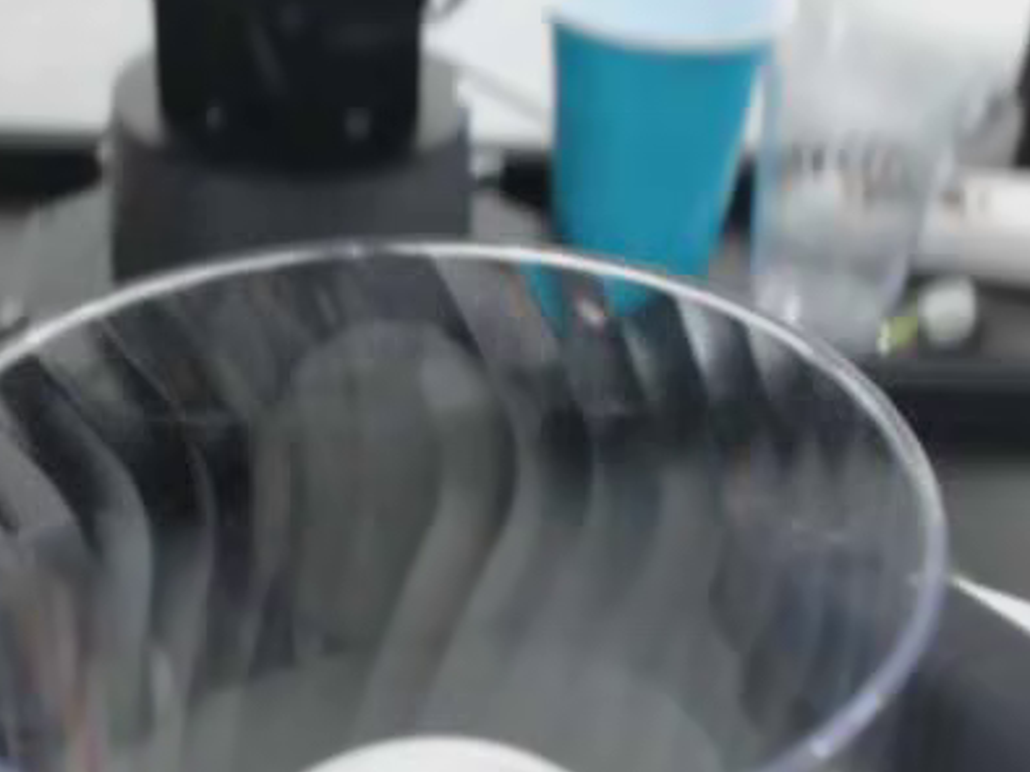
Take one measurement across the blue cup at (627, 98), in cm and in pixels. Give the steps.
Real size ~ 7.0 cm
Edge pixels: (558, 80), (742, 128)
Size in the image = sqrt((742 - 558)**2 + (128 - 80)**2) = 190 px
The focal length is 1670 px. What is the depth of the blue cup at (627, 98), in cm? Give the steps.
Distance = focal length * real size / size in the image = 1670 * 7.0 / 190 = 61.5 cm
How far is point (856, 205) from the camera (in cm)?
60.8
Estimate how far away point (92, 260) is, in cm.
60.7
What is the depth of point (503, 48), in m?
0.777
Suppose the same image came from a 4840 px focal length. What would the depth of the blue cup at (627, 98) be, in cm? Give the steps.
Distance = focal length * real size / size in the image = 4840 * 7.0 / 190 = 178.3 cm
